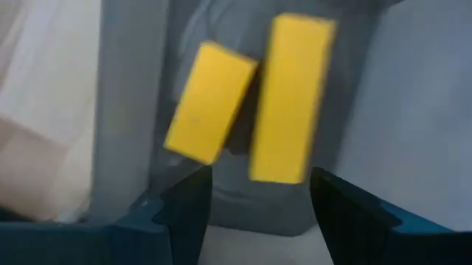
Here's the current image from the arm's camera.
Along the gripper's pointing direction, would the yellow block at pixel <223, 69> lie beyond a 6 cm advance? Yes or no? no
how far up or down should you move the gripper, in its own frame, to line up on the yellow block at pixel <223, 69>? 4.4 cm up
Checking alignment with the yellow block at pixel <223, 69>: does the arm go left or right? left
